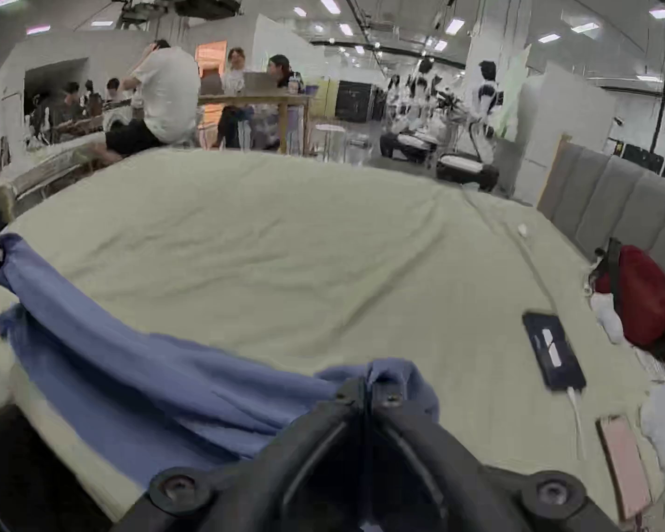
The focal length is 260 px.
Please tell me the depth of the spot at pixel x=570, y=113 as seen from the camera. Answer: The camera is 172.1 centimetres from the spot at pixel x=570, y=113.
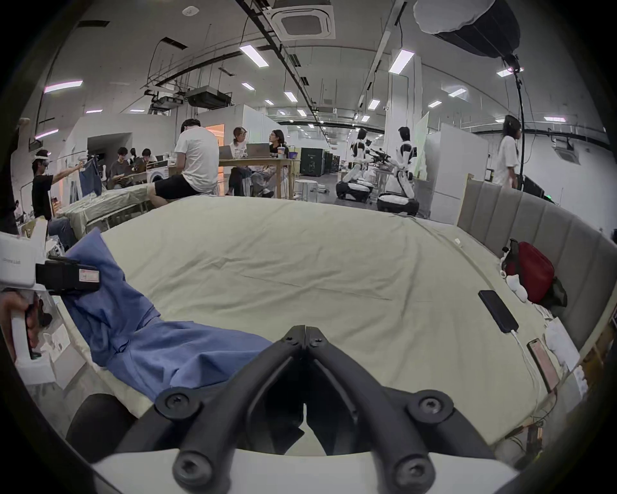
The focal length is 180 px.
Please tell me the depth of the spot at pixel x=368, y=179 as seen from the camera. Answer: The camera is 371.3 centimetres from the spot at pixel x=368, y=179.
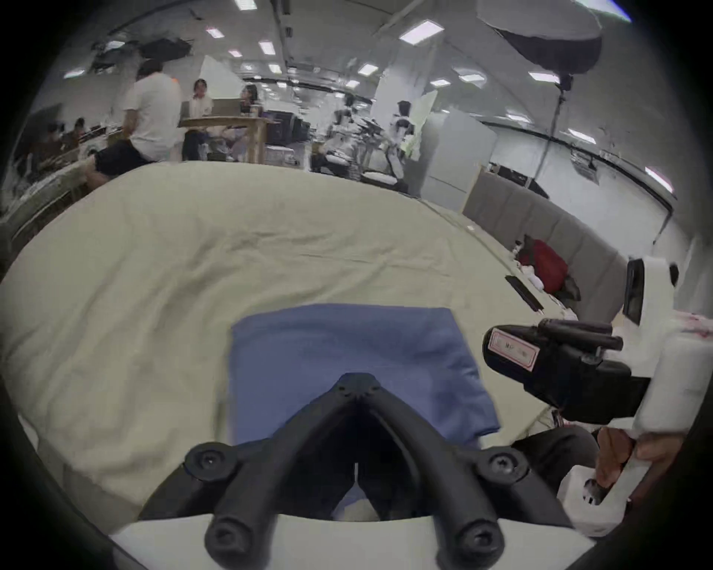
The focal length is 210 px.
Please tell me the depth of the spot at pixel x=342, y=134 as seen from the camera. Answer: The camera is 303.2 centimetres from the spot at pixel x=342, y=134.
